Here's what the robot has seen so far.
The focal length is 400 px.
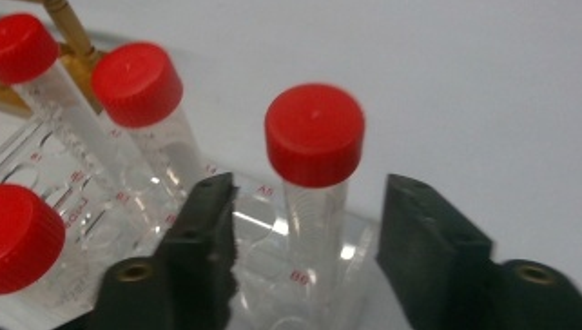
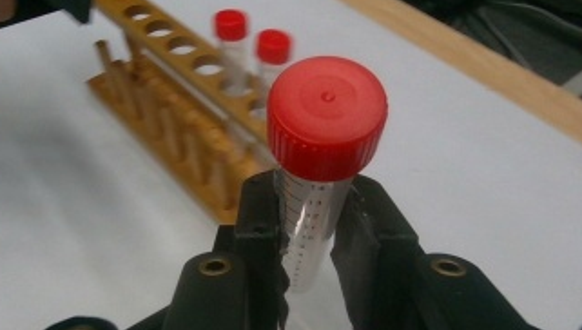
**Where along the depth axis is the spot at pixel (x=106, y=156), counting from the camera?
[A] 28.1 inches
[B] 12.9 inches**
B

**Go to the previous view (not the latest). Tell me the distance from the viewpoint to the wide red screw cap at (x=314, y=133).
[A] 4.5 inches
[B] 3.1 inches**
B

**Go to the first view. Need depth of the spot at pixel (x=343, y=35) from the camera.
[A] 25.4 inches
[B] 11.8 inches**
B

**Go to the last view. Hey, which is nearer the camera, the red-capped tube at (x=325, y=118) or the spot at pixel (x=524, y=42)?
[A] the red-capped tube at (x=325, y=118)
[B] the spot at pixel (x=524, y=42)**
A

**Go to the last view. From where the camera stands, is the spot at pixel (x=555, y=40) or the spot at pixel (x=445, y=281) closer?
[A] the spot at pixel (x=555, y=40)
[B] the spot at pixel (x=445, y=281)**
B

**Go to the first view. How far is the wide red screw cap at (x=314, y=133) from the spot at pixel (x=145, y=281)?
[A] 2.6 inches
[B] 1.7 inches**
B

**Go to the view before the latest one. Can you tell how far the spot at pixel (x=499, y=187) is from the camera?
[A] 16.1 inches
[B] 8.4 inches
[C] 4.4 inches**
B

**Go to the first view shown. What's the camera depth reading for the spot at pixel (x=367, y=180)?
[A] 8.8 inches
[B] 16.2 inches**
A

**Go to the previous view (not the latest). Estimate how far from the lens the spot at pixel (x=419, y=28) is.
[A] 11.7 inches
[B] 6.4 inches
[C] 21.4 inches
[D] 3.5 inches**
A

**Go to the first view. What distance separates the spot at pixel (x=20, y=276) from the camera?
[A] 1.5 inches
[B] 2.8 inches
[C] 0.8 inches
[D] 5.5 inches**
B

